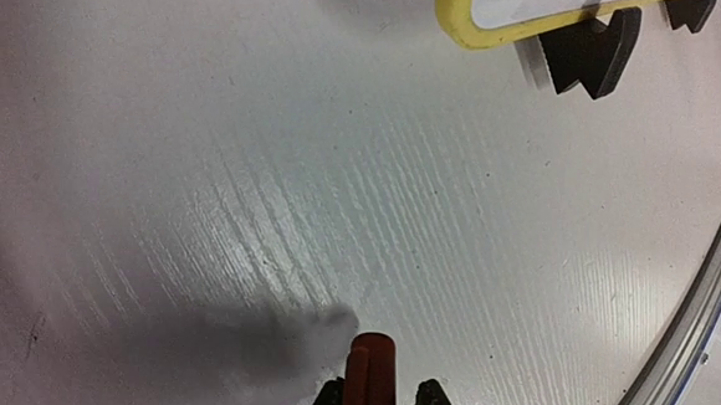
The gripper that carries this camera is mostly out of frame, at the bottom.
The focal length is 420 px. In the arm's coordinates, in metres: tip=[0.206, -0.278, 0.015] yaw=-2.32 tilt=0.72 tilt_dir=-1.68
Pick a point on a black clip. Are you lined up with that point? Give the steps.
Black clip: at (587, 51)
Spot straight below the gripper: (354, 368)
Offset right in the image ~ 0.067 m
Offset up in the image ~ 0.091 m
Image right, in the arm's axes = (cos(yaw), sin(yaw)) = (cos(-2.32), sin(-2.32)) = (-0.681, -0.732)
Image up, in the arm's axes = (-sin(yaw), cos(yaw)) = (0.732, -0.681)
Move = offset right * image right + offset up * image up = 0.067 * (-0.681, -0.732) + 0.091 * (0.732, -0.681) = (0.021, -0.111) m
New position = tip + move = (0.206, -0.278) + (0.021, -0.111) = (0.227, -0.389) m
Distance to move = sqrt(0.021**2 + (-0.111)**2) = 0.113 m
Lined up (within 0.02 m)? 0.113 >= 0.02, so no
